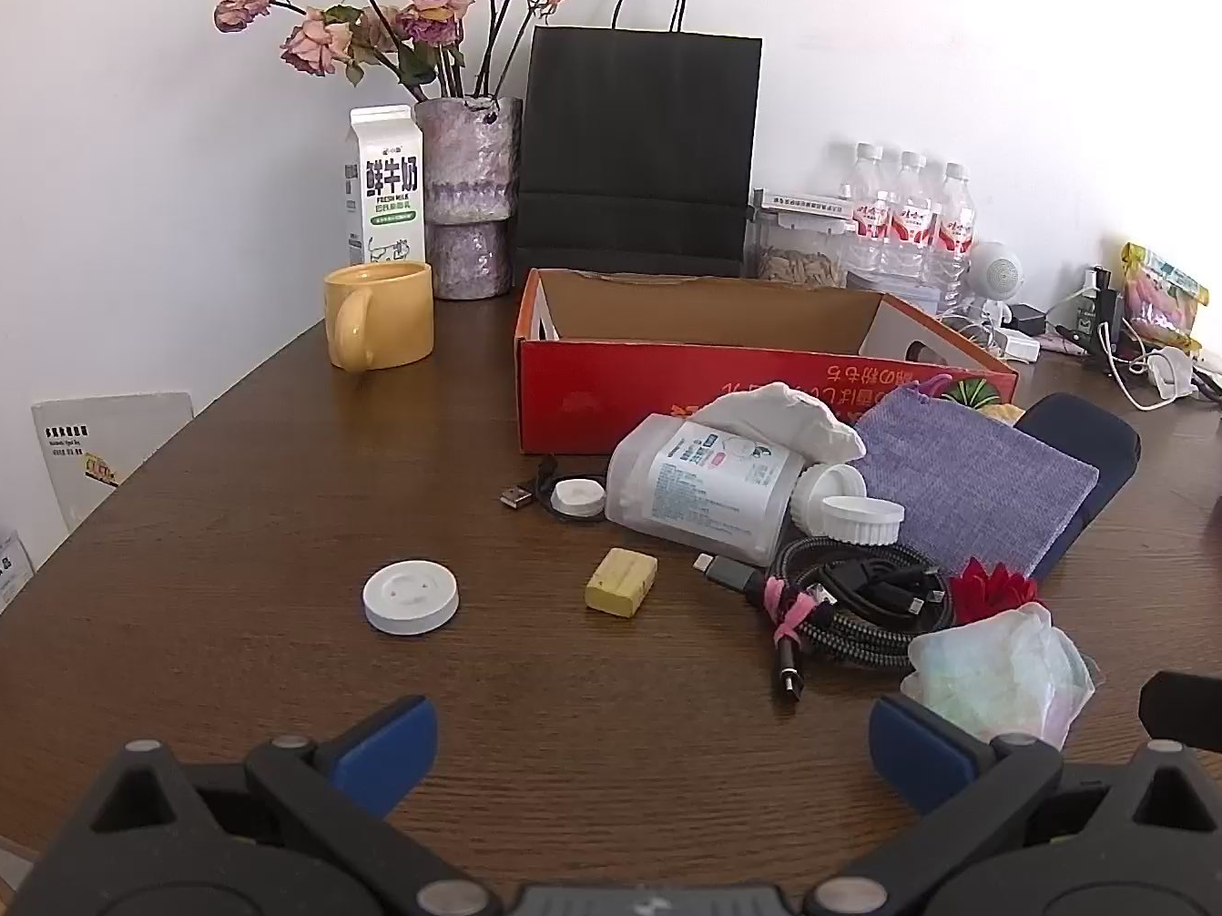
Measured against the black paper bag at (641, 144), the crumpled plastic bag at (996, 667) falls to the right in the image.
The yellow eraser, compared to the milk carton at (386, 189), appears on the right side in the image.
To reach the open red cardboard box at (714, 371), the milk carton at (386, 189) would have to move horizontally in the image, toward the right.
